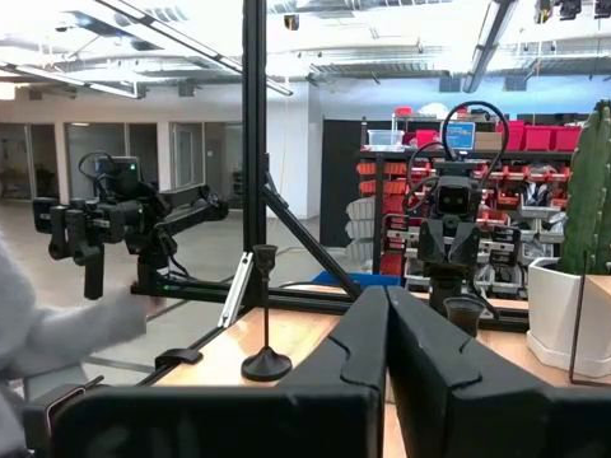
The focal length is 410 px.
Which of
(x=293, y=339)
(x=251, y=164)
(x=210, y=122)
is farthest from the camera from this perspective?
(x=210, y=122)

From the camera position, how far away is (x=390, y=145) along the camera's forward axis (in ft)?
9.874

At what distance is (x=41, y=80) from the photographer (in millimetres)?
5122

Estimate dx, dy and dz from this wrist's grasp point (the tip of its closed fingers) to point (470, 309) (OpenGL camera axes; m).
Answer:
(0.109, -0.044, -0.204)

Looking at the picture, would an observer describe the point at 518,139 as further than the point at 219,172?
No

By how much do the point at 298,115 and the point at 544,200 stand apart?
11.660 ft

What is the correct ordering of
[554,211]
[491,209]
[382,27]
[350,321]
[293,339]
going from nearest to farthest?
[350,321], [293,339], [554,211], [491,209], [382,27]

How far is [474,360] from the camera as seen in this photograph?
2.50 inches

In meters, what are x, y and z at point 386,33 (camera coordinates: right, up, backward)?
(0.851, 2.046, -4.259)

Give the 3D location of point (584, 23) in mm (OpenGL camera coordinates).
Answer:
(2651, 1956, -3673)

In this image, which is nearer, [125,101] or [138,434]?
[138,434]

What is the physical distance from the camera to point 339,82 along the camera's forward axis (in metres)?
5.058

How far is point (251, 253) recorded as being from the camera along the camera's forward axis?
78.9cm

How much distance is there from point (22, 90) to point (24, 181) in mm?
1065

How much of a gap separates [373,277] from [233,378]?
6.772 feet

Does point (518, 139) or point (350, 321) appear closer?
point (350, 321)

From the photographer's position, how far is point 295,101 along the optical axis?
201.68 inches

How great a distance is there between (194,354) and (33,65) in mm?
5630

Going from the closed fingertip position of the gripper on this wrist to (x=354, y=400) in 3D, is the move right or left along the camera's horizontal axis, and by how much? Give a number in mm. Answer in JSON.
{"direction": "left", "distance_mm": 16}

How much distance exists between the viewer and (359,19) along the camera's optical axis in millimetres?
4012

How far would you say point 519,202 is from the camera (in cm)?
208.9

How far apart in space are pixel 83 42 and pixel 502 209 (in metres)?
4.730

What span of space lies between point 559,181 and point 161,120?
4.470 m

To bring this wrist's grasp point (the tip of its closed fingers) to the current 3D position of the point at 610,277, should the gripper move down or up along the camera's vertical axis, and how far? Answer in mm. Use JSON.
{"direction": "down", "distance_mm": 40}

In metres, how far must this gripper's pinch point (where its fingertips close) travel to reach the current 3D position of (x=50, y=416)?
0.419

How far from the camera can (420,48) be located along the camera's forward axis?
440.5cm

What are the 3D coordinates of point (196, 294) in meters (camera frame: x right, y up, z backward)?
(-0.219, -0.134, -0.863)
